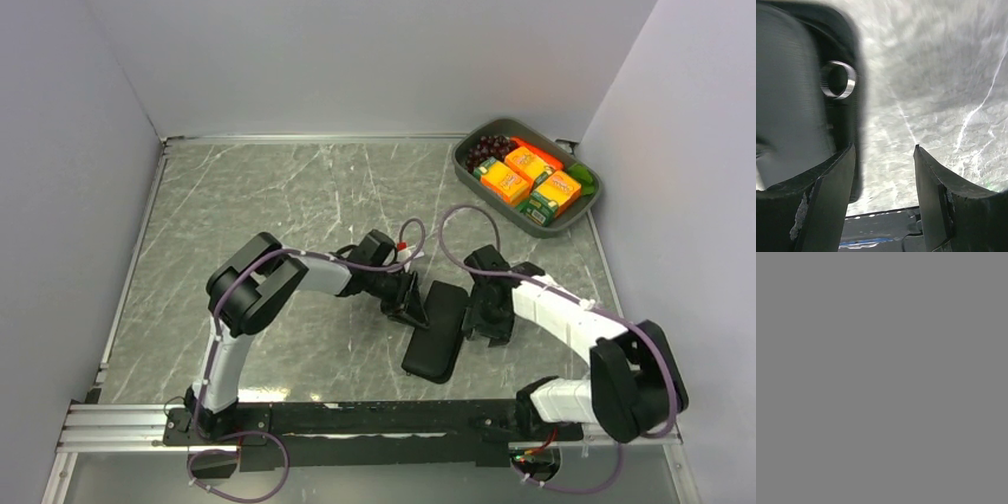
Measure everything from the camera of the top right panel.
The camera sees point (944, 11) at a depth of 131 mm.
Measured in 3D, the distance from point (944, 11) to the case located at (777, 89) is 128 mm.
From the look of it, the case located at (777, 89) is 154 mm from the camera.
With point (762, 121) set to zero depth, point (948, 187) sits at -97 mm.
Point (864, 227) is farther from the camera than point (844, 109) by 110 mm.
